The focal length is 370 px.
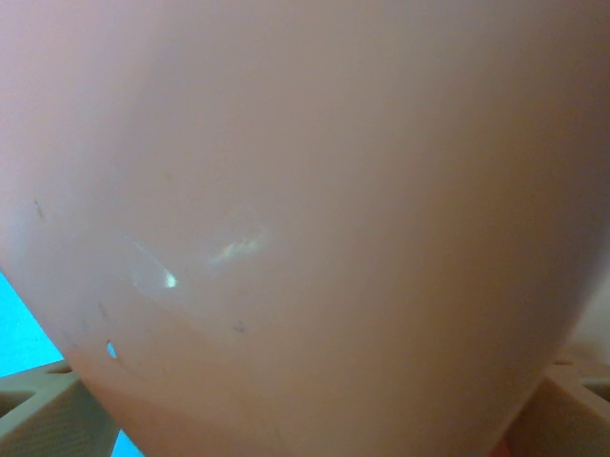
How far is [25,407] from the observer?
65 mm

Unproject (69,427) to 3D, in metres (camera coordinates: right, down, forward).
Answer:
(-0.046, 0.040, 0.072)

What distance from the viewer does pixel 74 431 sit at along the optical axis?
0.242ft

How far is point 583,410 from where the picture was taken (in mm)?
63

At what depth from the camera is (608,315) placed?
0.269 ft

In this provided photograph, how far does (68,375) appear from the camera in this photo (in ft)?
0.250

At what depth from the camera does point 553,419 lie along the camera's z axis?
7.0 centimetres

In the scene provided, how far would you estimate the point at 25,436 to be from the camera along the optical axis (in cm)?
6.2

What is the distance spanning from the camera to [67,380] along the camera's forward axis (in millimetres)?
74

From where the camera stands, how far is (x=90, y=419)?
0.257ft
